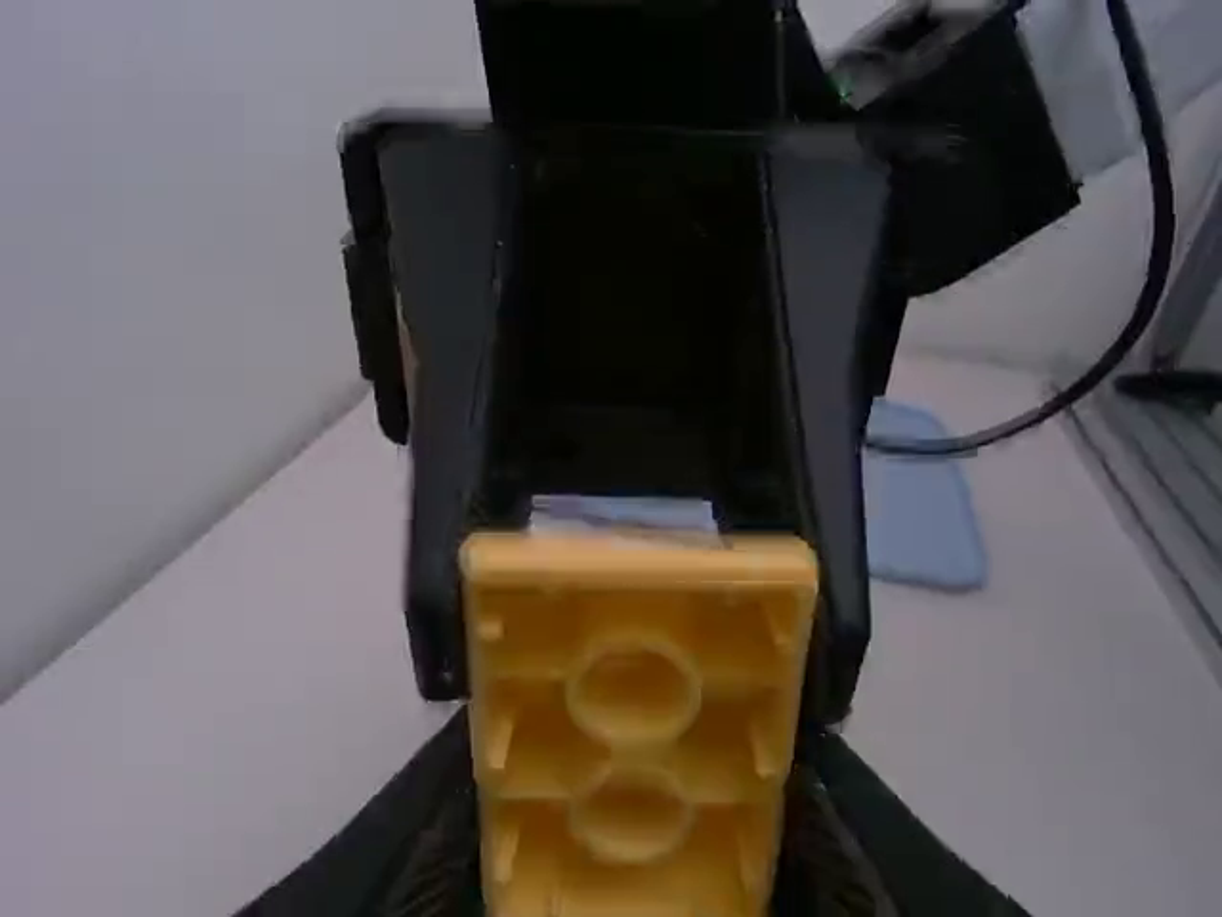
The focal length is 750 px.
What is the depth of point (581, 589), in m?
0.07
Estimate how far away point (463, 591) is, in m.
0.07
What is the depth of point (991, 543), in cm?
58.3
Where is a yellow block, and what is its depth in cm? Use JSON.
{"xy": [636, 757], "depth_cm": 7.0}
